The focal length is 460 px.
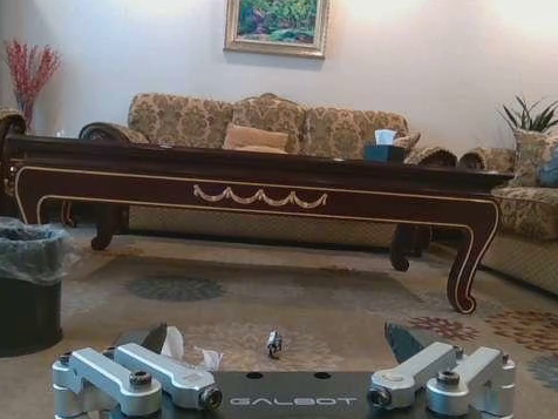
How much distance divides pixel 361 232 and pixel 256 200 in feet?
4.53

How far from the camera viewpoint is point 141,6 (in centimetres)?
353.5

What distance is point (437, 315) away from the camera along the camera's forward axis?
1.61 metres

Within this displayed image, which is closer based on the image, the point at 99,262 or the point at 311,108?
the point at 99,262

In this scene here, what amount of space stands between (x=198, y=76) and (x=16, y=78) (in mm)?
1348

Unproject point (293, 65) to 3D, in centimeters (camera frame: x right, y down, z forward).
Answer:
(11.0, -113.1, 365.1)

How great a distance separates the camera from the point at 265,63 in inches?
143.20

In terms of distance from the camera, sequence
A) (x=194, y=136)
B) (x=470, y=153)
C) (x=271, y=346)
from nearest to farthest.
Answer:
(x=271, y=346) → (x=470, y=153) → (x=194, y=136)

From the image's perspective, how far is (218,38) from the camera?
3594 mm

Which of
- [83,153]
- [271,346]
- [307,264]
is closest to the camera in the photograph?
[271,346]

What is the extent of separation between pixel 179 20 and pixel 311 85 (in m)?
1.14

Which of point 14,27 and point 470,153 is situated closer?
point 470,153

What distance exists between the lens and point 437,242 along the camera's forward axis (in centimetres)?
318.8

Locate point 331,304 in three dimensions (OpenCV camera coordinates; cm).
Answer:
(18.3, 33.6, 162.6)

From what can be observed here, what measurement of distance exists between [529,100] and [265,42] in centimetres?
215.6

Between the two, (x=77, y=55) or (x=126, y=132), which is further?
(x=77, y=55)

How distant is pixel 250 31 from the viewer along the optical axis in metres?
3.60

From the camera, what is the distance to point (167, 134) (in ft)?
10.80

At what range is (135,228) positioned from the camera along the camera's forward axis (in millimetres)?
2730

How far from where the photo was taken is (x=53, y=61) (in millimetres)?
3478

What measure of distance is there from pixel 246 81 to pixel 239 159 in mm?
2307

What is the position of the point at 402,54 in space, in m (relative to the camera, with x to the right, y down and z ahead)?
(0.967, -1.216, 3.696)

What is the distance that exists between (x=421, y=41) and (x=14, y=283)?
3.54 m
